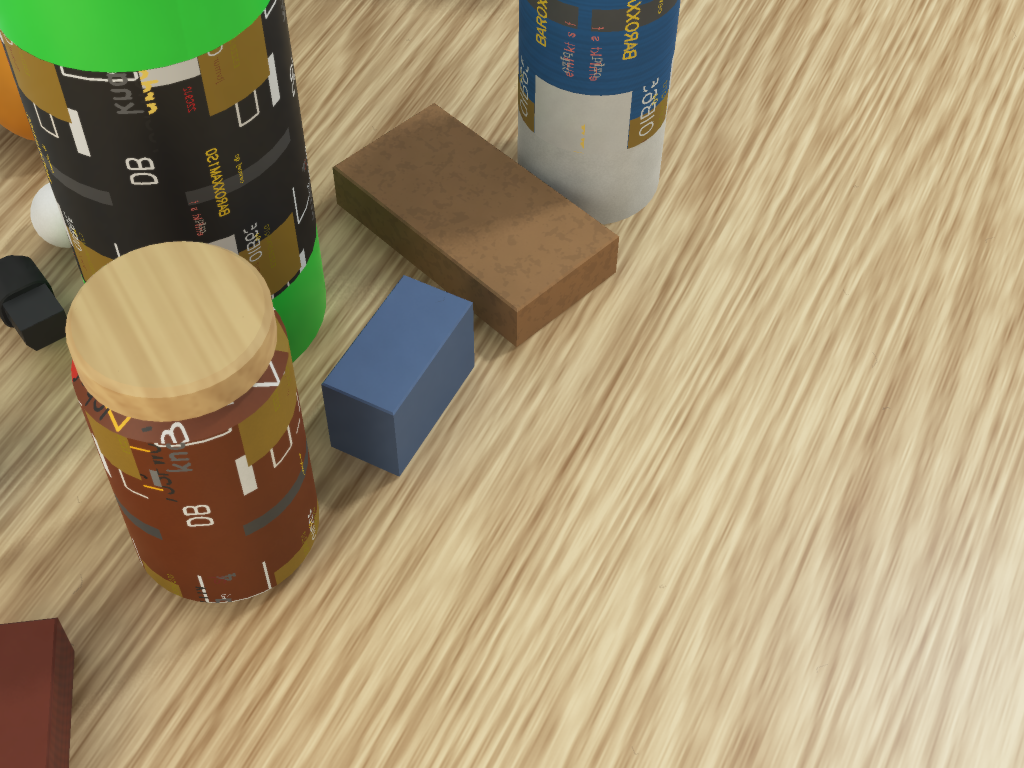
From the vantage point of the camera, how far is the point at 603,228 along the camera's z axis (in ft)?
1.86

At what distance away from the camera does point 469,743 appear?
463mm

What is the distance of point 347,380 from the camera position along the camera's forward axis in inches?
19.77

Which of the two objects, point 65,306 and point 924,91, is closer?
point 65,306

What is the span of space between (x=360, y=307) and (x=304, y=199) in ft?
0.23

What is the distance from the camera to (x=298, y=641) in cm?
48.4

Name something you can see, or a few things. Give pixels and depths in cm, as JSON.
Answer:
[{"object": "block", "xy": [399, 375], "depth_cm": 50.4}, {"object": "plug", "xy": [29, 303], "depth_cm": 55.1}]

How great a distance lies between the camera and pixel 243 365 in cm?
40.7

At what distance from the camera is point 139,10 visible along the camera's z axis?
40.8cm

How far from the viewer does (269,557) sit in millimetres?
476

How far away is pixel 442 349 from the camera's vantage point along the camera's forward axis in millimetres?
514

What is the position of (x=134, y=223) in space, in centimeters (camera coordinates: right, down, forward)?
(-12.2, -5.2, 47.3)

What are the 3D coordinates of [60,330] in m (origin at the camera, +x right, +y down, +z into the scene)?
(-0.172, -0.020, 0.555)

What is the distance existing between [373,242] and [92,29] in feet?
0.65

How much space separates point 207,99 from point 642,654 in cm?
22.5

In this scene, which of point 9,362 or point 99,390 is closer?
point 99,390

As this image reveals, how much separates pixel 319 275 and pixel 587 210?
0.12m
